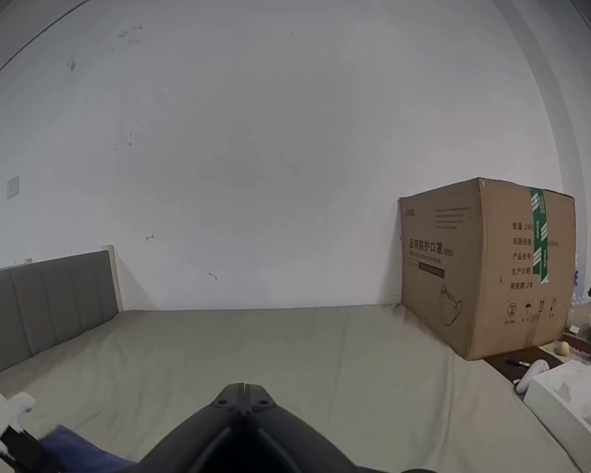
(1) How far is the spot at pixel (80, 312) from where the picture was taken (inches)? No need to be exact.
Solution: 33 in
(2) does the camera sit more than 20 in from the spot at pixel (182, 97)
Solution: Yes
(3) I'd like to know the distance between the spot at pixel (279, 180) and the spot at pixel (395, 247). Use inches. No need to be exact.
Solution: 25 in
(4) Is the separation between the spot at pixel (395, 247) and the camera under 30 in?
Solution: No
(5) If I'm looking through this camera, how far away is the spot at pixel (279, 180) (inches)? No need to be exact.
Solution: 47 in
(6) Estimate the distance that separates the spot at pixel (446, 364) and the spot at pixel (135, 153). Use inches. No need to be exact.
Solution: 64 in
